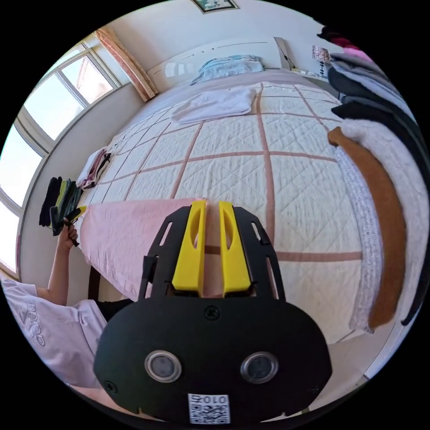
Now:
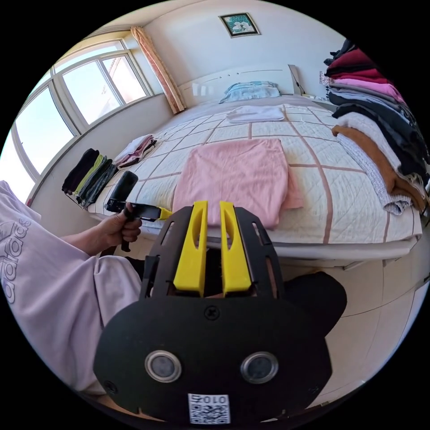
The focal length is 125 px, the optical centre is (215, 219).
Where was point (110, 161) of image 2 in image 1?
[74, 183]
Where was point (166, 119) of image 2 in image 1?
[135, 110]
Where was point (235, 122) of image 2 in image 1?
[184, 122]
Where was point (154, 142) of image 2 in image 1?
[108, 156]
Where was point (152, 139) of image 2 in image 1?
[105, 153]
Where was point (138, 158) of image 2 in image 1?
[93, 182]
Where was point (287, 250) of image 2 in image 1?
hidden
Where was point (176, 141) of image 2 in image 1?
[125, 154]
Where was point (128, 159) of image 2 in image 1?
[85, 184]
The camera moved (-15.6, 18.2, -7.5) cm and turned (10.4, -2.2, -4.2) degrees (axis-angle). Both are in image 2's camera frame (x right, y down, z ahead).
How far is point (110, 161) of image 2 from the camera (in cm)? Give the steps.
Same point in image 1: (74, 183)
Lens distortion: too large to triangulate
Depth by eye ≈ 61.1 cm
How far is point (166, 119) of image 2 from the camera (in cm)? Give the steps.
Same point in image 1: (135, 110)
Lens distortion: too large to triangulate
Depth by eye ≈ 132.2 cm
